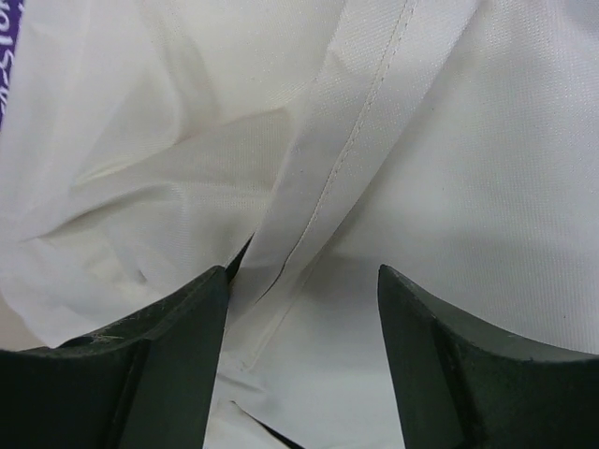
Pixel (96, 165) lies at roughly 20.0 centimetres from the camera.
Measured point to point, pixel (87, 271) and pixel (255, 105) are 14.5 centimetres apart.
Along the camera's viewing axis, pixel (285, 256) is 15.6 centimetres out.
Of pixel (450, 86) and pixel (87, 271), the one with the larger depth is pixel (87, 271).
From the viewpoint of this photo, pixel (255, 105) is 16.1 centimetres away.
